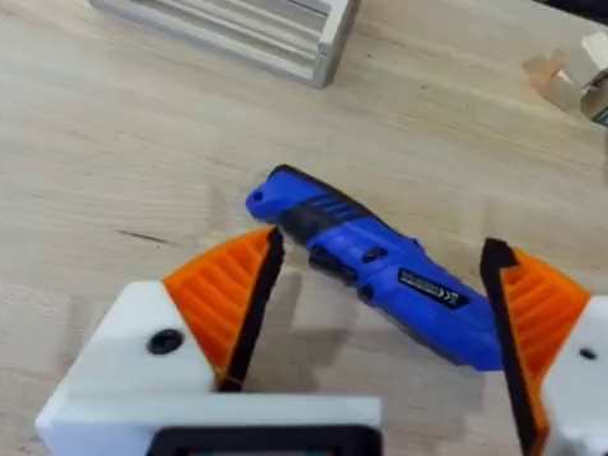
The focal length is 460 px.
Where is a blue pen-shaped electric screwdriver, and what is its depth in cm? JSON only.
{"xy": [374, 269], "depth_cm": 28.9}
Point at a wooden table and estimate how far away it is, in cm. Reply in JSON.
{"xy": [76, 151], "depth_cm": 31.1}
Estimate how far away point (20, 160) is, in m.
0.30
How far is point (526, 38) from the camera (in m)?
0.44
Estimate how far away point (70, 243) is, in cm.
29.2
